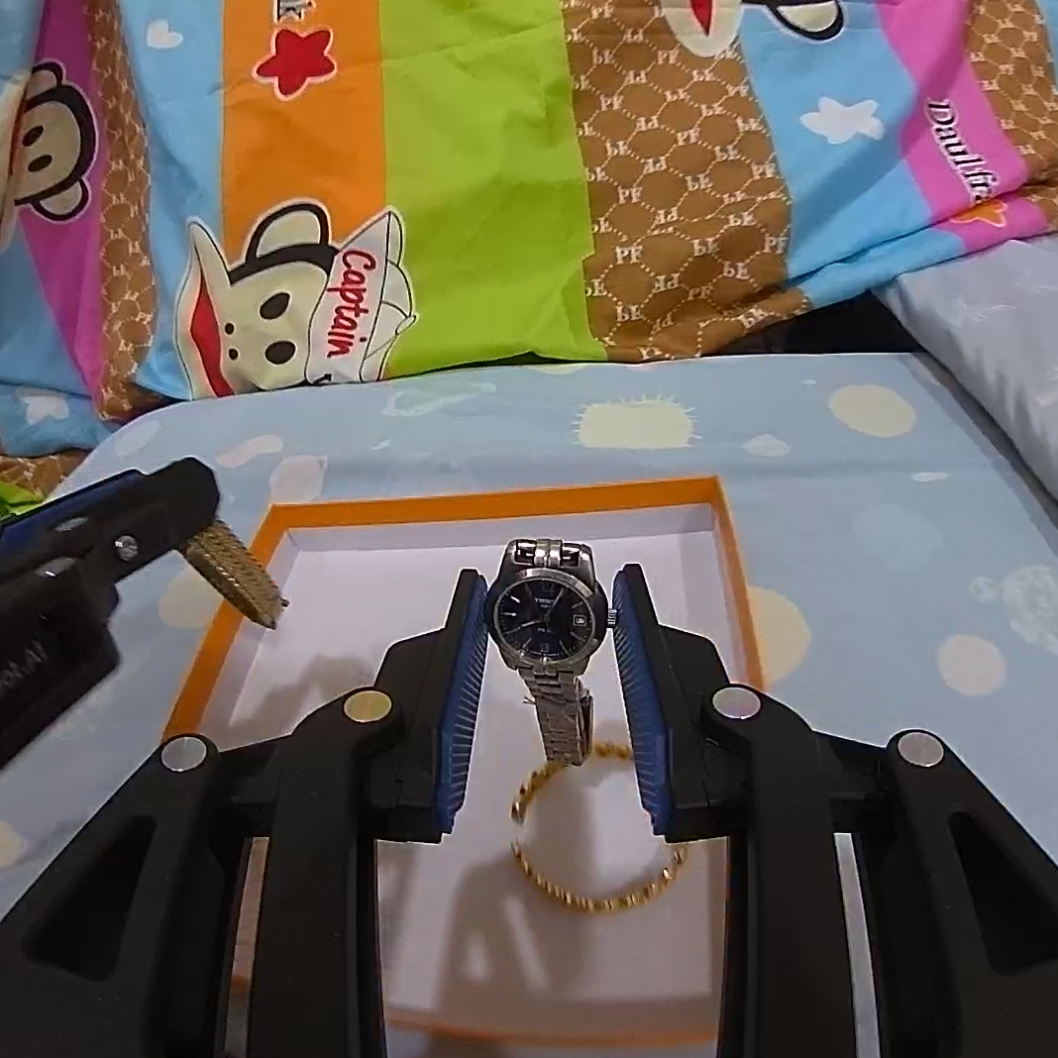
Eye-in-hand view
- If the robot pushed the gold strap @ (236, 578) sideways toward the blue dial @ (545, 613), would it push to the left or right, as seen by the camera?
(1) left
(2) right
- 2
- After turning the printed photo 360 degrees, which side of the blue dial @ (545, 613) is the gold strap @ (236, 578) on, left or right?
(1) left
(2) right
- 1
